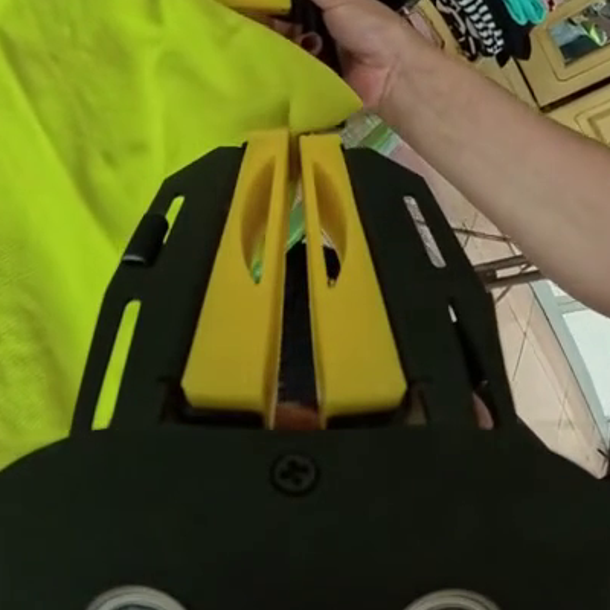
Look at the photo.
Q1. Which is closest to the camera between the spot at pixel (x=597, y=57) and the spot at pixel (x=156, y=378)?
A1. spot at pixel (x=156, y=378)

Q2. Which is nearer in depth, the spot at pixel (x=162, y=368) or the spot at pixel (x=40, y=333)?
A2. spot at pixel (x=162, y=368)

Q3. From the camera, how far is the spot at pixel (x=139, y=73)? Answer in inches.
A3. 13.5

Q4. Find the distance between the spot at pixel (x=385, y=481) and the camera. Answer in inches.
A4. 2.3

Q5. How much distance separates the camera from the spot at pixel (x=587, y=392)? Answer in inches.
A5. 124.3

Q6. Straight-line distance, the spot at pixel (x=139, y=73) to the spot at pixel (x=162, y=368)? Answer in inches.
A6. 14.7

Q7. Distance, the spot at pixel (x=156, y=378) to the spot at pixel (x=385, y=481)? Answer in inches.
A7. 1.5

